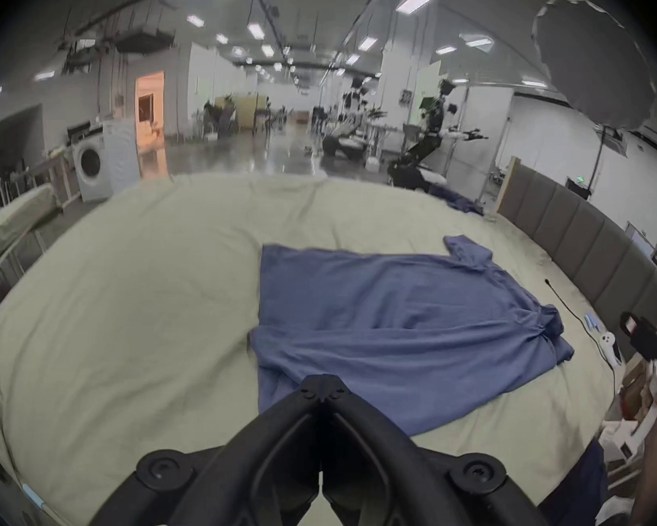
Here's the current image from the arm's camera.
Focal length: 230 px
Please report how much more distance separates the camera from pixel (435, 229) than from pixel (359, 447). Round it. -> Approx. 0.62 meters.
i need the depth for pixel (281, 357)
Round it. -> Approx. 0.26 meters.
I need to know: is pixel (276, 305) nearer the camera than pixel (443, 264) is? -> Yes.
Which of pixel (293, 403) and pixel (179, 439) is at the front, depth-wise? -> Pixel (293, 403).
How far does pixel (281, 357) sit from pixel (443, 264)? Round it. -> Approx. 0.43 meters.
